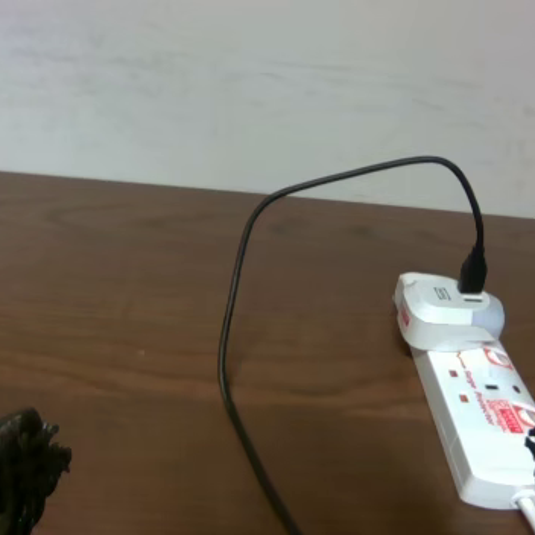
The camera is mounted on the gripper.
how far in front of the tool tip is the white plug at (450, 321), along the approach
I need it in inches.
8.8 in
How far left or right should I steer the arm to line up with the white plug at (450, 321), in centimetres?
Right by 11.2 cm
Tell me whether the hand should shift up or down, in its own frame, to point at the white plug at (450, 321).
Down
